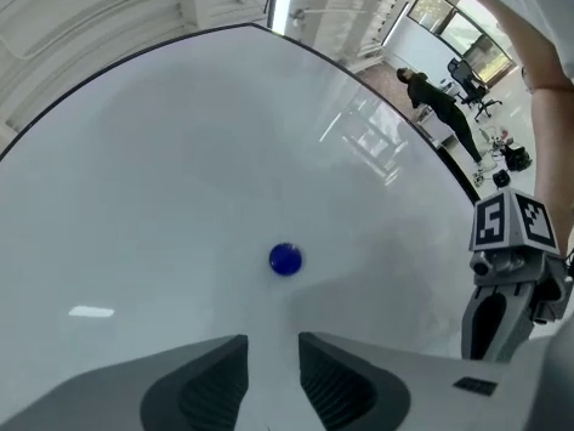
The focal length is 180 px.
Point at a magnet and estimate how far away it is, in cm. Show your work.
Location: (285, 259)
Edges: (268, 259), (302, 259)
Size in the image = 302 − 268 = 34 px
True size ≈ 4.0 cm
Depth = focal length × true size ÷ size in the image = 180 × 4.0 ÷ 34 = 21.2 cm
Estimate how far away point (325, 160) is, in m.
0.25
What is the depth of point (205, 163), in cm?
21.5
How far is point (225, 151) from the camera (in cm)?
22.3
